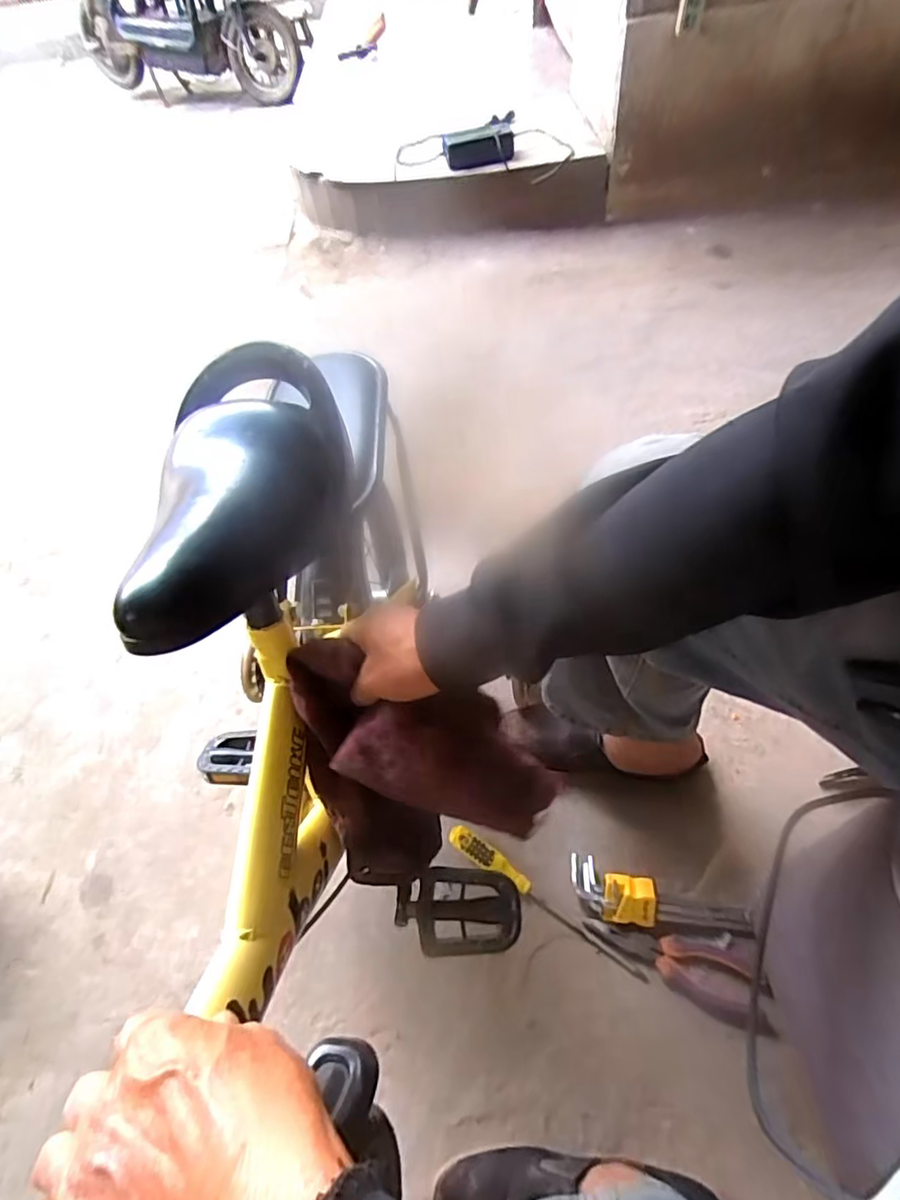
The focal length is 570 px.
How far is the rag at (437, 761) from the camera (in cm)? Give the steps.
Endpoints: (330, 637), (414, 877)
Actual size ≈ 20.1 cm
Size in the image = √((414 − 330)² + (877 − 637)²) = 254 px
Depth = focal length × actual size ÷ size in the image = 570 × 20.1 ÷ 254 = 45.1 cm
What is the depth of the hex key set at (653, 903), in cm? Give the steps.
Endpoints: (571, 874), (754, 937)
Actual size ≈ 21.7 cm
Size in the image = √((754 − 571)² + (937 − 874)²) = 194 px
Depth = focal length × actual size ÷ size in the image = 570 × 21.7 ÷ 194 = 63.8 cm
